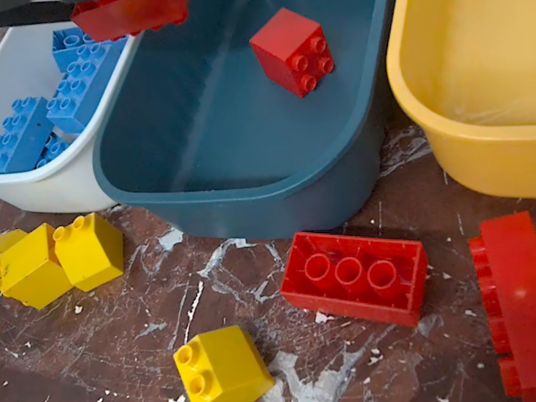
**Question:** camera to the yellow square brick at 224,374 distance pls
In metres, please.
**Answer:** Looks like 0.227 m.

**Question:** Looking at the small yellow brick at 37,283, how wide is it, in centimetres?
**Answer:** 4.2 cm, roughly.

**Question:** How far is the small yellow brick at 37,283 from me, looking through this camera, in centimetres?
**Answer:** It's 32.0 cm away.

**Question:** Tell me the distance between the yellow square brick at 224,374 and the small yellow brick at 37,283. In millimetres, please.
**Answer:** Looks like 164 mm.

